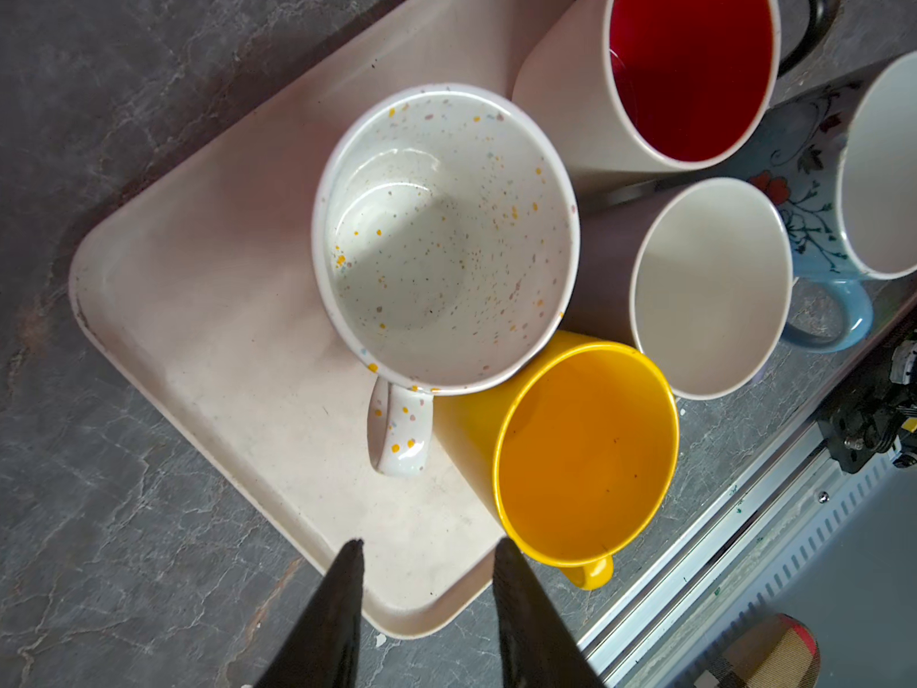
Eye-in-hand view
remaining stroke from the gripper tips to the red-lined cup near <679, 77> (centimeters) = 16
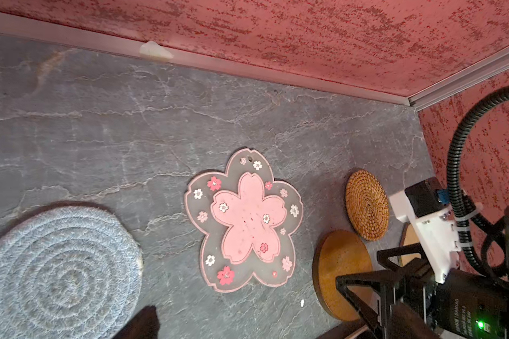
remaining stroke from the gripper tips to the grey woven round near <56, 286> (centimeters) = 8
